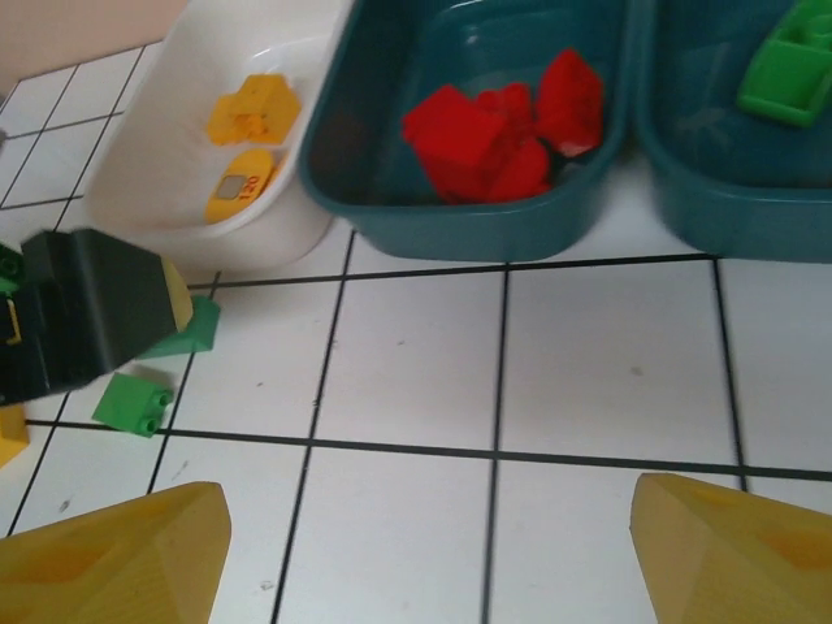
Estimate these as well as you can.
If a text caption were centered exactly between the red lego located at x=570, y=94 and the small green brick located at x=131, y=406, on which side of the caption would the small green brick located at x=131, y=406 be: left or right? Answer in JSON.
=> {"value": "left"}
Suppose the image were accidentally flipped horizontally. Would the small green brick located at x=131, y=406 then show up to the right or left of the red lego located at x=570, y=94? Answer in JSON.
=> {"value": "right"}
Relative to the white bin located at x=157, y=176, is steering to the right a move toward or away from it? Answer in JSON.
=> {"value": "away from"}
Suppose the image is mirrored across its vertical midline. Is the white bin located at x=157, y=176 then right or left of centre? Answer in JSON.
=> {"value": "right"}
